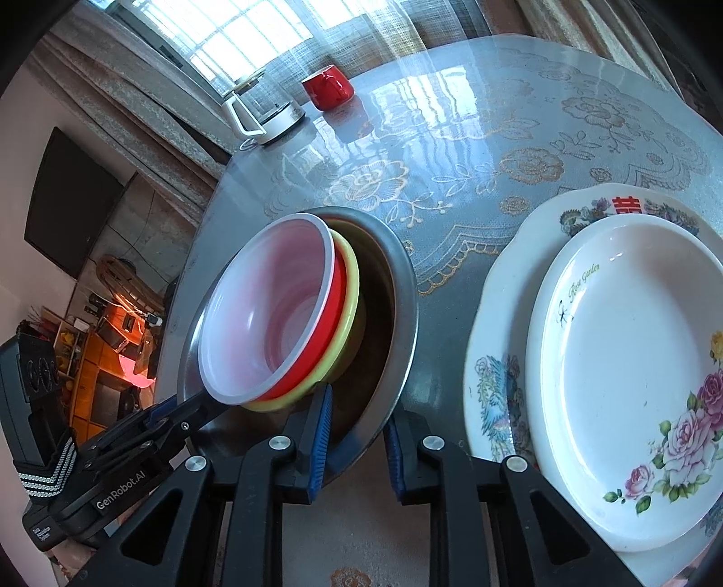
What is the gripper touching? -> The gripper's jaws are at the rim of the metal bowl that holds the smaller bowls.
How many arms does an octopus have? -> Eight arms
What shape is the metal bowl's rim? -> The metal bowl's rim is round.
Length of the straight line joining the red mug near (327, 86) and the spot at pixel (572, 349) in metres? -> 0.567 m
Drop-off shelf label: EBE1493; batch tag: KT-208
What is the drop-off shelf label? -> EBE1493
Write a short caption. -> Nested bowls and floral dishes by a window
